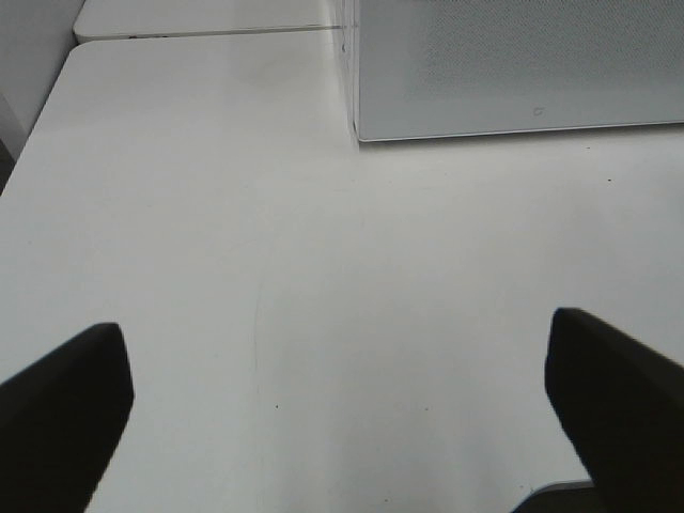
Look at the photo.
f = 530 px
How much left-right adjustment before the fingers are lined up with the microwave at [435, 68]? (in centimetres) 9.0 cm to the right
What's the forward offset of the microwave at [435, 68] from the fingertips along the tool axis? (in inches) 15.1 in
